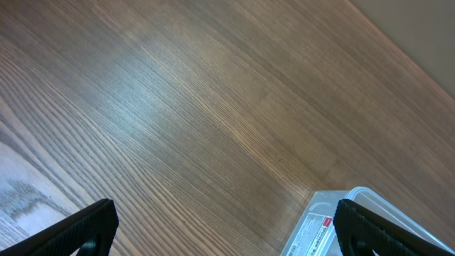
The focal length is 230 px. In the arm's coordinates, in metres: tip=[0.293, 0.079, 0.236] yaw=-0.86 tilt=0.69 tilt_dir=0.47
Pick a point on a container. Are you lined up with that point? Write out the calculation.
Container: pixel (313, 241)
Spot straight below the gripper: (193, 187)
Offset right in the image ≈ 0.147 m
Offset up in the image ≈ -0.063 m
Image right, in the arm's axes = (cos(yaw), sin(yaw)) = (cos(-0.86), sin(-0.86)) = (0.652, -0.758)
Image up, in the arm's axes = (-sin(yaw), cos(yaw)) = (0.758, 0.652)
Move = offset right * image right + offset up * image up = 0.147 * (0.652, -0.758) + (-0.063) * (0.758, 0.652) = (0.048, -0.153) m
New position = tip + move = (0.293, 0.079) + (0.048, -0.153) = (0.341, -0.074) m
Length of the move = sqrt(0.048^2 + (-0.153)^2) = 0.160 m
Lined up (within 0.02 m)? 0.160 >= 0.02, so no
